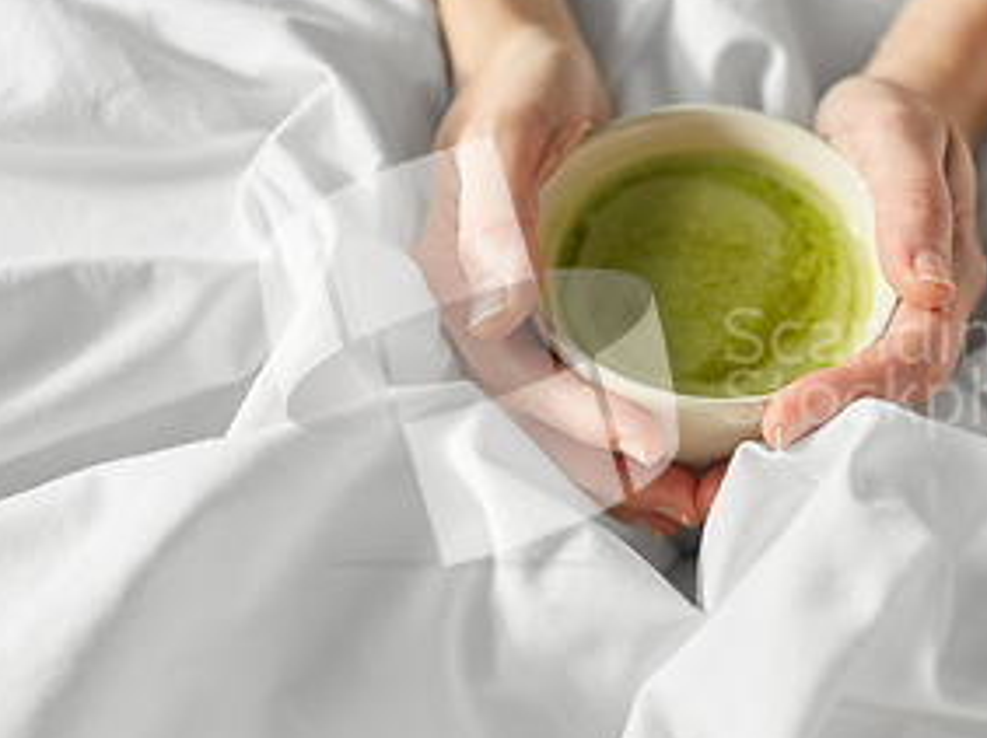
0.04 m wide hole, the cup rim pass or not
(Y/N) N
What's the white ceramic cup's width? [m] 0.112 m
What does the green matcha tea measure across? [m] 0.103 m
